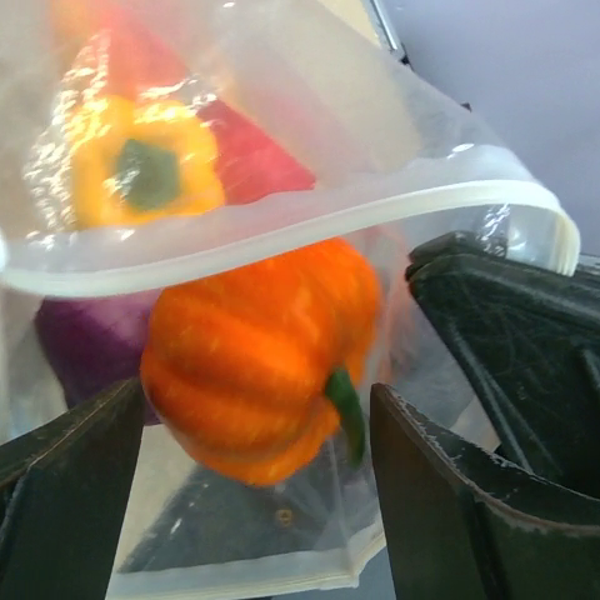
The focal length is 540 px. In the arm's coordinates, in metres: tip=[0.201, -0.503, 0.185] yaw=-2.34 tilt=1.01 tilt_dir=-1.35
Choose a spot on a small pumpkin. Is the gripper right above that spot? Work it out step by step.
Small pumpkin: pixel (261, 330)
Where the gripper would land: (47, 336)
Error right in the image ≈ -0.018 m (as if seen from straight overhead; perspective puts the point's pixel right of the landing spot)
Error up in the image ≈ 0.020 m
Image right, in the arm's axes = (cos(yaw), sin(yaw)) = (cos(-2.34), sin(-2.34)) = (-0.696, -0.718)
Image up, in the arm's axes = (-sin(yaw), cos(yaw)) = (0.718, -0.696)
Move = error right × image right + error up × image up = -0.018 × (-0.696, -0.718) + 0.020 × (0.718, -0.696) = (0.027, -0.001) m
Goal = tip + move = (0.201, -0.503) + (0.027, -0.001) = (0.228, -0.504) m
Length of the move = √(0.027² + (-0.001)²) = 0.027 m
Lined up (within 0.02 m)? 0.027 ≥ 0.02, so no
